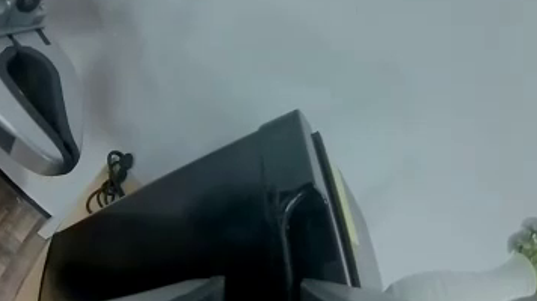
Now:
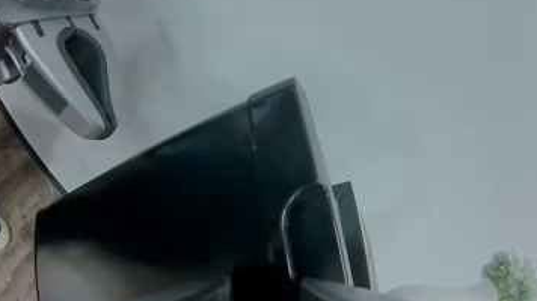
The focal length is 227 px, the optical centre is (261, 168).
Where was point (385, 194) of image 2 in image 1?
[377, 158]
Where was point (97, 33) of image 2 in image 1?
moved
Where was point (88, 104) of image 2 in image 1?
moved
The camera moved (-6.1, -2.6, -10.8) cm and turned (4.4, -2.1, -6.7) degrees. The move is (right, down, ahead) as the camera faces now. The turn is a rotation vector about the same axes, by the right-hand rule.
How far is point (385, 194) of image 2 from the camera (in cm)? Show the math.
Same point in image 1: (377, 158)
Lens distortion: too large to triangulate
Estimated depth ≈ 58.0 cm
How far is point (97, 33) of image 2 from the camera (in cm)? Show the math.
Same point in image 1: it moved, so can't triangulate
Estimated depth ≈ 16.0 cm
